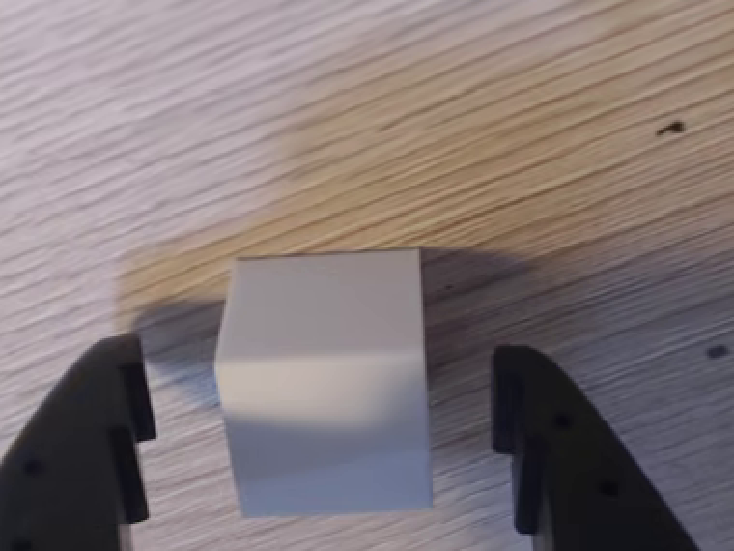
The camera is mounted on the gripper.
Q: Estimate depth: the white block. I need it in millimeters. No need to be exact. Number only. (Use "N/A" if it's out of view.)
A: 107
Q: I want to know how far the spot at x=126, y=12 is from the camera. I need it in millimeters. No need to be exact. Number only.
A: 115
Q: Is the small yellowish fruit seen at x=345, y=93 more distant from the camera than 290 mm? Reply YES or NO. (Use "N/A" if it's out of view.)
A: N/A
Q: Can you tell how far the spot at x=433, y=28 is from the camera in millimeters? No need to be exact. Number only.
A: 117
Q: Give the 3D distance separating the spot at x=418, y=163 and the wooden table seen at x=711, y=76. I need it in millimeters. No need to be exact. Number only. (Use "N/A" if it's out of view.)
A: 46
